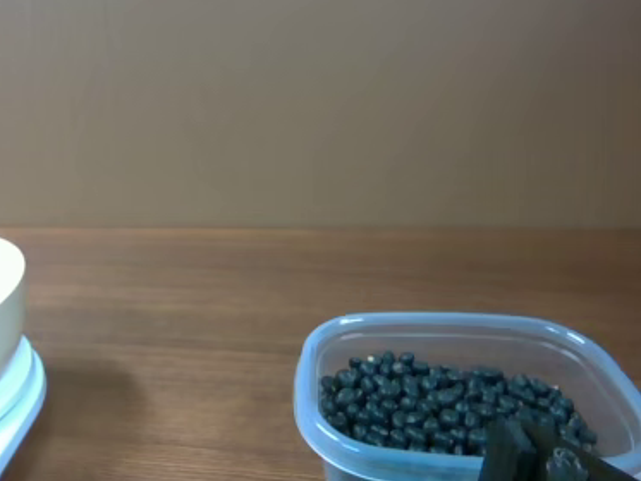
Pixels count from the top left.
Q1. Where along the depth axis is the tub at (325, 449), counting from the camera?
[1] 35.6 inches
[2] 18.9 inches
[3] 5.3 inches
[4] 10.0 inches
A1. 4

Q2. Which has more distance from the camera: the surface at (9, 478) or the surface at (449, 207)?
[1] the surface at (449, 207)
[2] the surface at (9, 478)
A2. 1

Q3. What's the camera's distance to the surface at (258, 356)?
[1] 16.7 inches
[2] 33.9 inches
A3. 1

